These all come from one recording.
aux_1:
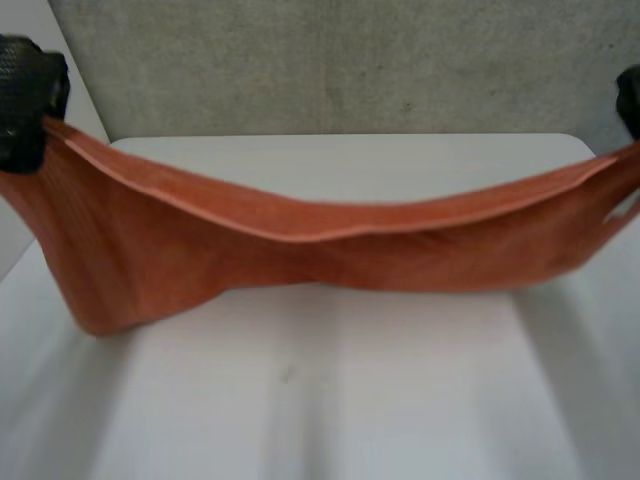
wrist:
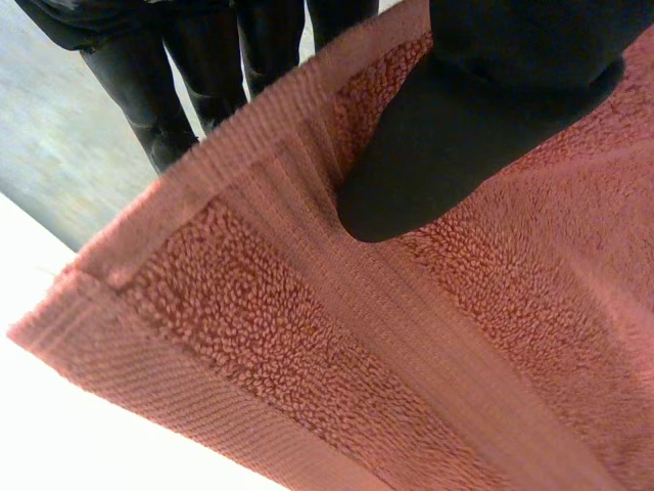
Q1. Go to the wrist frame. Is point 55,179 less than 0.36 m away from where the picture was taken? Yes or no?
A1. No.

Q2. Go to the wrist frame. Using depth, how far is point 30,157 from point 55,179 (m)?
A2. 0.051

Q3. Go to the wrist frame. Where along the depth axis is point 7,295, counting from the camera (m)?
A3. 0.594

